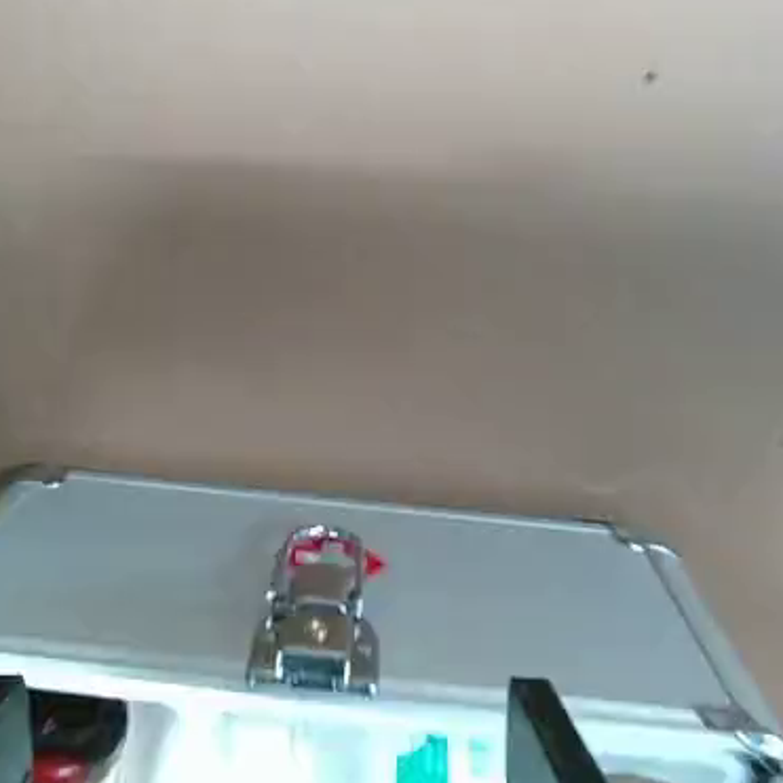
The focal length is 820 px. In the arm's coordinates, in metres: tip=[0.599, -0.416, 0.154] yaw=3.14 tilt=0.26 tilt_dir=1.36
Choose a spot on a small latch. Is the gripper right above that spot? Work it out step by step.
Small latch: at (315, 640)
Spot straight below the gripper: (323, 403)
Error right in the picture ≈ 0.005 m
Error up in the picture ≈ -0.025 m
Picture right, in the arm's axes = (cos(yaw), sin(yaw)) = (cos(3.14), sin(3.14)) = (-1.000, 0.002)
Picture up, in the arm's axes = (-sin(yaw), cos(yaw)) = (-0.002, -1.000)
Move = error right × picture right + error up × picture up = 0.005 × (-1.000, 0.002) + (-0.025) × (-0.002, -1.000) = (-0.005, 0.025) m
New position = tip + move = (0.599, -0.416) + (-0.005, 0.025) = (0.594, -0.391) m
Distance to move = √((-0.005)² + 0.025²) = 0.025 m
Lined up (within 0.02 m)? 0.025 ≥ 0.02, so no
